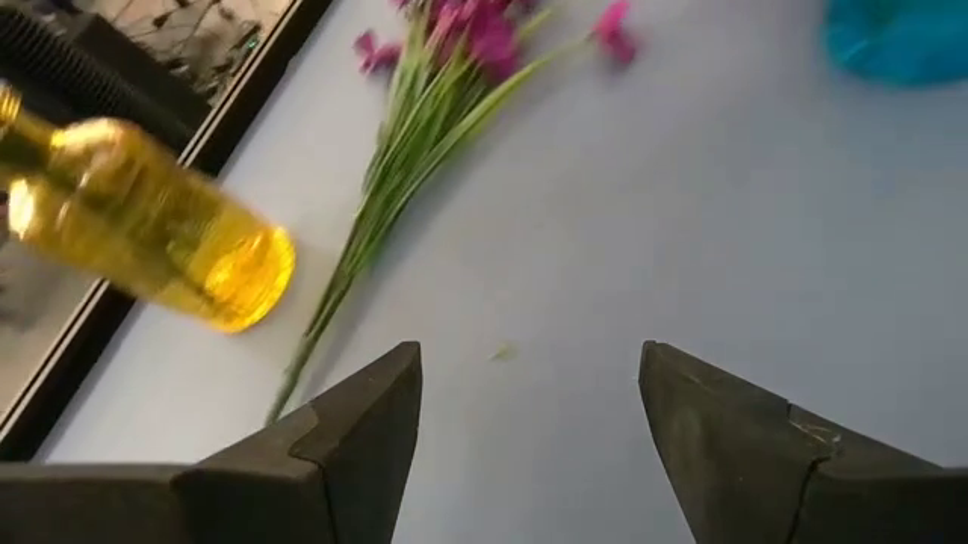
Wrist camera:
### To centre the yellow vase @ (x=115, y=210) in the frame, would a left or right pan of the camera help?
left

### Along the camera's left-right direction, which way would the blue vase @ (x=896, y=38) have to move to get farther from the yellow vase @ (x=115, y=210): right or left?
right

